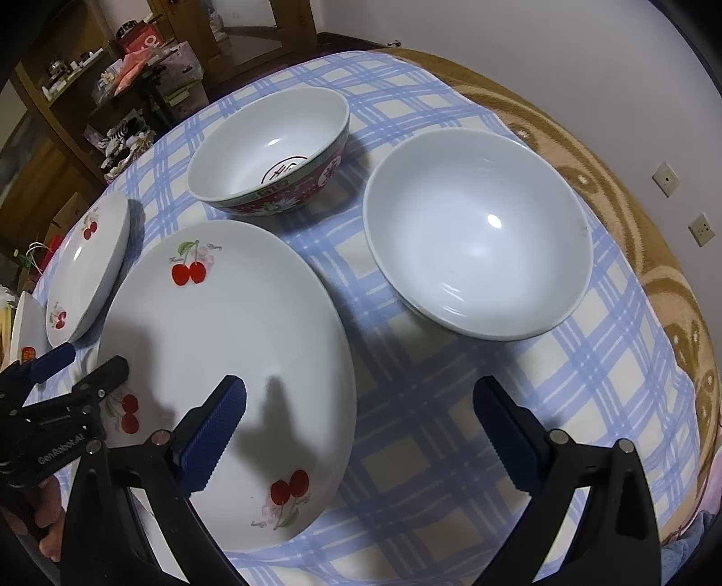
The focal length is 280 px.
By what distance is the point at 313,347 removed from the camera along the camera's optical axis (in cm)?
12.6

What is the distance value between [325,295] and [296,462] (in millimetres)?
83

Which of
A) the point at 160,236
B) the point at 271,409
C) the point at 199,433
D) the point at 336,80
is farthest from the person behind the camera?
the point at 336,80

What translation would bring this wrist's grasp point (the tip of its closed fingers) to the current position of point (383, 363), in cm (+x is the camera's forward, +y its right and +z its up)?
(1.1, 1.1, 0.3)

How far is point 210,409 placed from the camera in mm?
79

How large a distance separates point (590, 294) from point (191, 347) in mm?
258

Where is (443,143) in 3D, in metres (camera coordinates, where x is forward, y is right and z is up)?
(0.126, 0.044, 0.082)

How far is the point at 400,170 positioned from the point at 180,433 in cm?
14.2

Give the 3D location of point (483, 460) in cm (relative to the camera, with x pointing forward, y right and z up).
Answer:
(11.4, 6.3, -8.3)

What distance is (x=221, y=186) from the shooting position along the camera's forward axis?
0.17 metres

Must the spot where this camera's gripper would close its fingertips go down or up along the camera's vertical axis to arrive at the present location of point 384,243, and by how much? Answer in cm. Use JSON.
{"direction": "up", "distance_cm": 6.1}

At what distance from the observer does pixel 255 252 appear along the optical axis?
5.49 inches

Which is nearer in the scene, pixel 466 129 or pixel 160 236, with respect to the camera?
pixel 466 129

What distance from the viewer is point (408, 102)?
0.691ft

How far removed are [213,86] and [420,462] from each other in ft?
6.70

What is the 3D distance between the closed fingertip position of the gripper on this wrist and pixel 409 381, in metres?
0.03

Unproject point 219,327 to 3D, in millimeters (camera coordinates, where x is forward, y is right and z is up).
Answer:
(151, -85, -17)

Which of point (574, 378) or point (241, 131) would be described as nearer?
point (574, 378)

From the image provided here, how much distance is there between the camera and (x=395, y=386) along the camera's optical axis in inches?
5.35

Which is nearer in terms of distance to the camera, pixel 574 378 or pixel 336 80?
pixel 574 378

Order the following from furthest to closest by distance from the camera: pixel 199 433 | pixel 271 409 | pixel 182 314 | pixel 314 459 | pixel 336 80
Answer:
1. pixel 336 80
2. pixel 182 314
3. pixel 271 409
4. pixel 314 459
5. pixel 199 433

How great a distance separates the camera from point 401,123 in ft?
0.64

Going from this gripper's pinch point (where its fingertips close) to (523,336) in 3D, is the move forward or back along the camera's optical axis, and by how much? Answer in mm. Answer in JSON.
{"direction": "back", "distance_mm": 40}

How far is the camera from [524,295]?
136mm

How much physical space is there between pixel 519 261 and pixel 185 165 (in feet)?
1.00

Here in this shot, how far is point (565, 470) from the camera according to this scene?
0.148 ft

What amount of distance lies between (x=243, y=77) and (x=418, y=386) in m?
1.98
